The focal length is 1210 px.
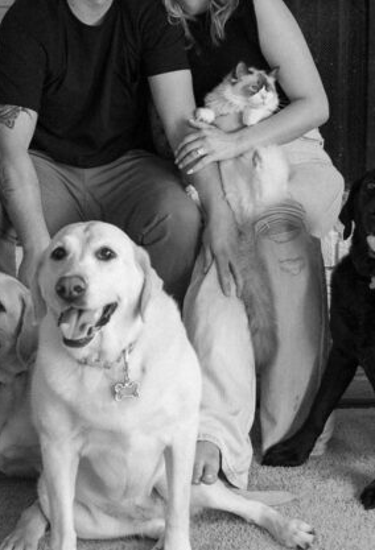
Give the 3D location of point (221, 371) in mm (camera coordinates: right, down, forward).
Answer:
(70, 198, 2565)

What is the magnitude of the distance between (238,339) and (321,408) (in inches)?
8.9

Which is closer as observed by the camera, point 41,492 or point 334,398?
point 41,492

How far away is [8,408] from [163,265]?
53 cm

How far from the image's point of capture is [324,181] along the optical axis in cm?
278

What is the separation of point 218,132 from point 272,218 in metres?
0.23

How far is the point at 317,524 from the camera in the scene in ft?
7.73

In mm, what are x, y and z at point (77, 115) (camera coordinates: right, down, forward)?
(-258, -373, 2806)

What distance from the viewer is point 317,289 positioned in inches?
107

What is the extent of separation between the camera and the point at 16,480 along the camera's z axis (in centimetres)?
256

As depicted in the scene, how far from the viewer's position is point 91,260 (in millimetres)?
1897

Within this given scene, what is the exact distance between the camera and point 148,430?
203 centimetres

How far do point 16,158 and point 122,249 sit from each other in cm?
79

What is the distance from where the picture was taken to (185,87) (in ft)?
9.11

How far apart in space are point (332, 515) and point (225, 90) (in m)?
0.99

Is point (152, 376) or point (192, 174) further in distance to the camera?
point (192, 174)

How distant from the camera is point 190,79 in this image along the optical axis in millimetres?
2809

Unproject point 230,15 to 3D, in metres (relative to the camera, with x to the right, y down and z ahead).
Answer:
(0.10, -0.63, 2.87)

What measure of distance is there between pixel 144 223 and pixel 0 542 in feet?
2.45

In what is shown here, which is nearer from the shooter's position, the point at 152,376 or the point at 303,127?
the point at 152,376

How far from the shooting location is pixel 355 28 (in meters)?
3.41
